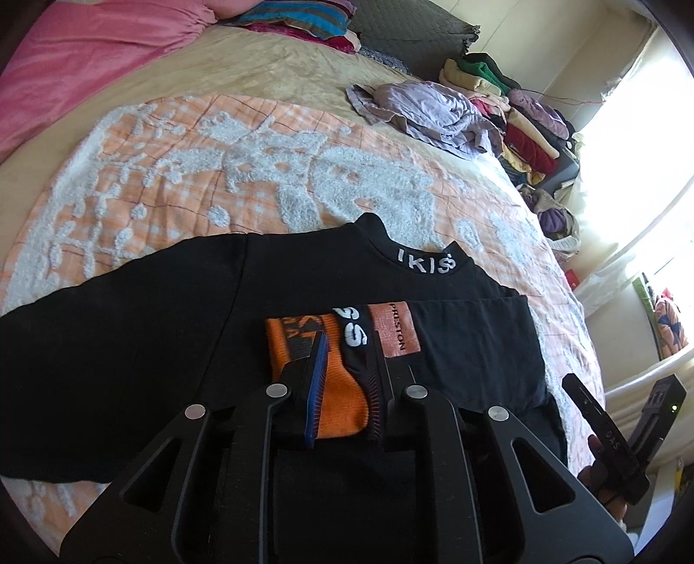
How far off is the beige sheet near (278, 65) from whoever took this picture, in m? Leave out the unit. 0.556
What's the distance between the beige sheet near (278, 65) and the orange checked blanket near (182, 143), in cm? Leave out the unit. 52.1
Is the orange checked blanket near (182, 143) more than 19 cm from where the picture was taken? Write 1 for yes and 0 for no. 1
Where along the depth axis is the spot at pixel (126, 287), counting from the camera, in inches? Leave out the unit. 5.5
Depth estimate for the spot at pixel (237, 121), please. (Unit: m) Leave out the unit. 0.311
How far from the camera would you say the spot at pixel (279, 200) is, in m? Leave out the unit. 0.263
